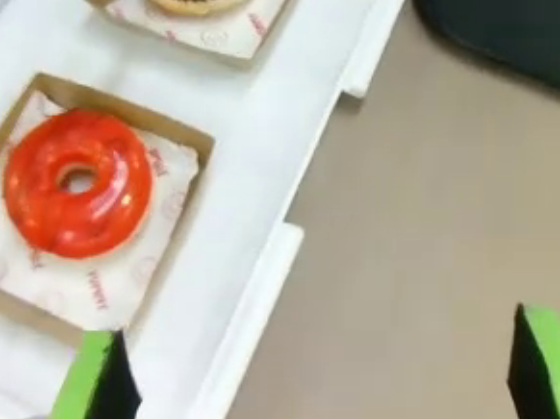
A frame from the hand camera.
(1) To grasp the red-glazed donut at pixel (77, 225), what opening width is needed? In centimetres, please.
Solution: 9.0 cm
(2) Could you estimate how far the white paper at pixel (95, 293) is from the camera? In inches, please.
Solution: 15.8 in
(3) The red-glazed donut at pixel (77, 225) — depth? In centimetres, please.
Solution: 38.7 cm
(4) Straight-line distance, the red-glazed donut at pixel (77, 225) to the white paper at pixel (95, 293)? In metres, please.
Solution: 0.046 m
